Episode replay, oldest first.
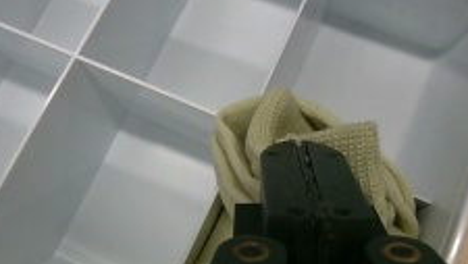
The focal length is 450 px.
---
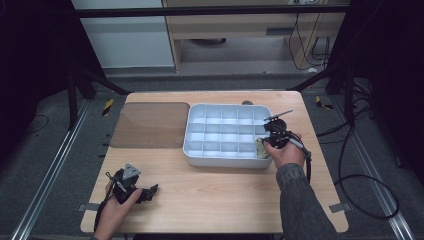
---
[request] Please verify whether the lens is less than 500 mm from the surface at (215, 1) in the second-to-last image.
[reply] yes
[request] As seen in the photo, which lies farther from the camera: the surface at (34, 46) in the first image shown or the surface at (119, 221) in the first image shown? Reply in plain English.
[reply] The surface at (119, 221) in the first image shown is farther.
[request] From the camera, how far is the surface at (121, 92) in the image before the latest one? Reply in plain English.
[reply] 168 mm from the camera.
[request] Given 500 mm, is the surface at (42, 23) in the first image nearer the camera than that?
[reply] yes
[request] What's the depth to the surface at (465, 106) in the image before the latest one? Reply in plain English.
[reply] That's 134 mm.
